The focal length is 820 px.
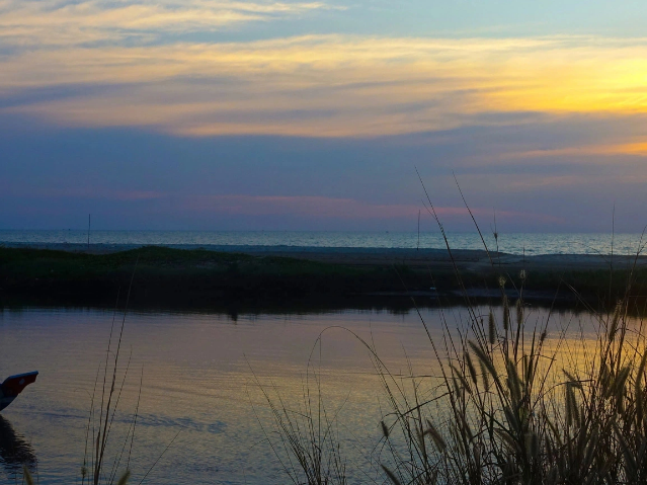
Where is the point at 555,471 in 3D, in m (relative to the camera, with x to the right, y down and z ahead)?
(0.79, 0.78, 2.84)

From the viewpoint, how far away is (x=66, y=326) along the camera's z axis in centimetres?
2273

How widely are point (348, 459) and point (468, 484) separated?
7.23 meters

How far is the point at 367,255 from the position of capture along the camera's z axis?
62.0m

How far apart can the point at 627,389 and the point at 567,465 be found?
0.43 m

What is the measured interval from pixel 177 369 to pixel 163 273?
18.8m

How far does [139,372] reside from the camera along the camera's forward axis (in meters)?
15.9

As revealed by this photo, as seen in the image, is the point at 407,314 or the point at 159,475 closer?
the point at 159,475

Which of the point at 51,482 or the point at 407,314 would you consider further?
the point at 407,314

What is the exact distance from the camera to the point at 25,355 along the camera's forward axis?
18.1m

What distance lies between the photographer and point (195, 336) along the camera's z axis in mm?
21179

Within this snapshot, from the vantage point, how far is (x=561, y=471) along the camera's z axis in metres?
2.92

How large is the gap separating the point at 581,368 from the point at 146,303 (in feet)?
69.1

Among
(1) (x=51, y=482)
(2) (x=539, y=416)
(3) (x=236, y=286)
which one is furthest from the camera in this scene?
(3) (x=236, y=286)

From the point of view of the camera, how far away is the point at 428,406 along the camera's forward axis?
343 inches

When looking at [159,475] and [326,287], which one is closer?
[159,475]

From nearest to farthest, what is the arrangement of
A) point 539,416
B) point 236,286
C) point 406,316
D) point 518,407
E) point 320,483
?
point 518,407 → point 539,416 → point 320,483 → point 406,316 → point 236,286

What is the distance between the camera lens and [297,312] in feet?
90.8

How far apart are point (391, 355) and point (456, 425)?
14.7 metres

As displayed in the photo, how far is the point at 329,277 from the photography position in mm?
35363

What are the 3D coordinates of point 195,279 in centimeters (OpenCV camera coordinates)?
(-543, 160, 3477)

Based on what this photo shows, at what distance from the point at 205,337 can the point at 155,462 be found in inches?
413

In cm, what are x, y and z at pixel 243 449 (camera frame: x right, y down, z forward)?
(-109, 280, 1113)
